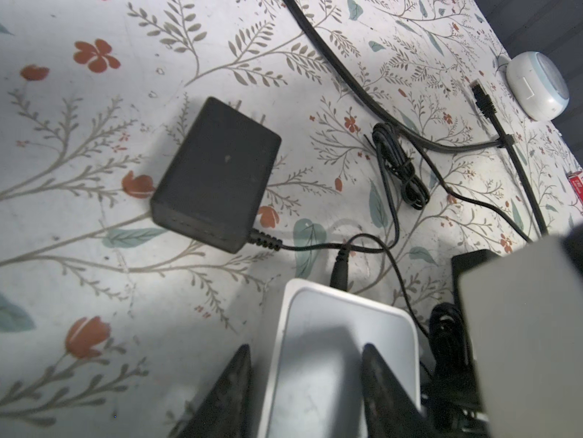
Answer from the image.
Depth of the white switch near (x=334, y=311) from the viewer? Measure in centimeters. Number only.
9.7
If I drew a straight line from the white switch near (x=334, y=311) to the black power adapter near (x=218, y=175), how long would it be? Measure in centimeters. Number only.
6.6
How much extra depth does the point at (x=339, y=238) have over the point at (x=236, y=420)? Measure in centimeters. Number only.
6.4
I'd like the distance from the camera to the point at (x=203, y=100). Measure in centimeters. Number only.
13.0
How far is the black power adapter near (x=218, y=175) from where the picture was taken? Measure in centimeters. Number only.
9.3
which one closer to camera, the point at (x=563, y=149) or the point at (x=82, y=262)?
point at (x=82, y=262)
